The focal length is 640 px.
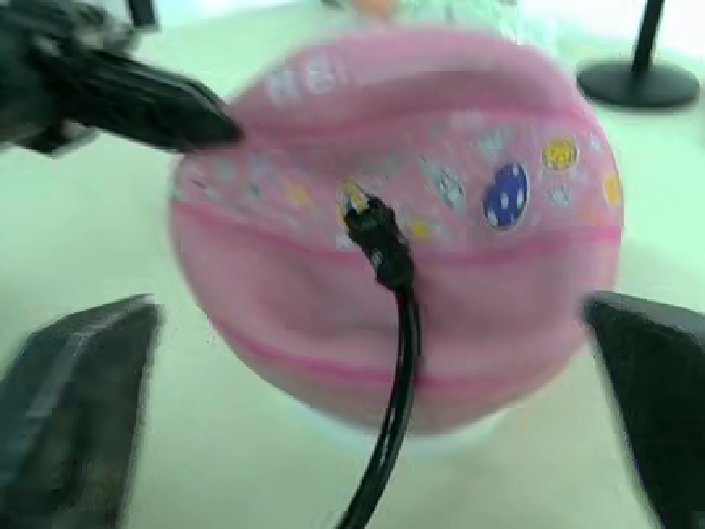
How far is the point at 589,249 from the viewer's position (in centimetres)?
20.9

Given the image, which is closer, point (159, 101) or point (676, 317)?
point (676, 317)

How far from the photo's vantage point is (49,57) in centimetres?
24.5

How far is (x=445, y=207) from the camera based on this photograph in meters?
0.244

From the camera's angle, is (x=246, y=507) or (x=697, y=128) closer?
(x=246, y=507)

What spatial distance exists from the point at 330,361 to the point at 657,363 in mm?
149

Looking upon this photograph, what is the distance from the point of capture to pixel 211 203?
0.850 feet

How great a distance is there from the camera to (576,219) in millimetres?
210

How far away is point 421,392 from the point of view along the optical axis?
0.714ft

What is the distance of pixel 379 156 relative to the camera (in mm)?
260

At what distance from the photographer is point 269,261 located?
249mm

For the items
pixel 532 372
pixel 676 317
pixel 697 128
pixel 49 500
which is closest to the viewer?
pixel 49 500

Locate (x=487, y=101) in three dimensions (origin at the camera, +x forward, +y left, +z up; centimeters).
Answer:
(24.2, -5.1, 6.1)

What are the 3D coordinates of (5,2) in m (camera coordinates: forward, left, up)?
(0.245, 0.140, 0.106)

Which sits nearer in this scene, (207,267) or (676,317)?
(676,317)

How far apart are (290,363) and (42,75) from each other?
0.154m

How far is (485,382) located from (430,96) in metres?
0.111

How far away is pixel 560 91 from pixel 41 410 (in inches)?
8.20

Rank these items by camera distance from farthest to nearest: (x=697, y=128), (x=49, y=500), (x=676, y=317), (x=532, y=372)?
(x=697, y=128) > (x=532, y=372) > (x=676, y=317) > (x=49, y=500)

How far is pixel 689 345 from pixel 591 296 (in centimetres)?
2.8

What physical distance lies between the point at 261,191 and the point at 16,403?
20.2 cm

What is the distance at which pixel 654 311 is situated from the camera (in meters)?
0.089

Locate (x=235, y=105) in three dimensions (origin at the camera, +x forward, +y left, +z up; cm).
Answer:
(26.4, 4.9, 6.7)
